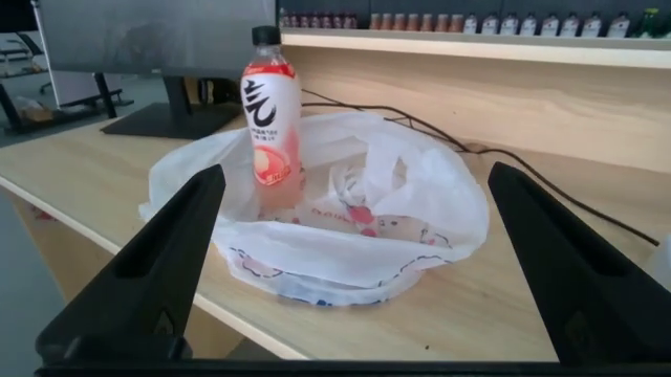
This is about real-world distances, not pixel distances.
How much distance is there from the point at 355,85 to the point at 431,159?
0.405 metres

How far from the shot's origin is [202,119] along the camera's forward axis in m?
0.721

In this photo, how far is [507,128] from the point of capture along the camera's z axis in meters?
0.589

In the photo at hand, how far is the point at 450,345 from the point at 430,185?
139 millimetres

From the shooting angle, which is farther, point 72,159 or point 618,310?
point 72,159

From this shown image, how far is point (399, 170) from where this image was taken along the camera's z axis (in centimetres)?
35.9

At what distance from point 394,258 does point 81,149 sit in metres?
0.674

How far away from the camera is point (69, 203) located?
1.623 ft

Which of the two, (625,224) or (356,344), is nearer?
(356,344)

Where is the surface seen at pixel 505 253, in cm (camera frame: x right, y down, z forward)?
(17.5, 6.8, 35.7)

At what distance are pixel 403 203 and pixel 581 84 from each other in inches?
14.91

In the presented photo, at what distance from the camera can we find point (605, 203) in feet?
1.436

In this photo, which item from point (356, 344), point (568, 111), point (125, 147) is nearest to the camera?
point (356, 344)

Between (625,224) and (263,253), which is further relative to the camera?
(625,224)

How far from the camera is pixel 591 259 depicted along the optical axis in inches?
3.25

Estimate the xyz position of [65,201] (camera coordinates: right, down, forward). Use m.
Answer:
(-0.397, 0.020, 0.498)

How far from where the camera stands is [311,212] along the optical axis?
427mm

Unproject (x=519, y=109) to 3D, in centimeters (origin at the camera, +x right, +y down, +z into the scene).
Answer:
(30.1, -13.0, 56.6)

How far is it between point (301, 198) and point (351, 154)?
0.100m

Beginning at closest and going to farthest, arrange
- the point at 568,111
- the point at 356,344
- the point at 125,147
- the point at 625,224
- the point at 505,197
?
the point at 505,197
the point at 356,344
the point at 625,224
the point at 568,111
the point at 125,147

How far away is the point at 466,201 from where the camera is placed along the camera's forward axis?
0.304m

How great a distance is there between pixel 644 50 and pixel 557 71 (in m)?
0.135

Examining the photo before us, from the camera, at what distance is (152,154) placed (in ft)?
2.022
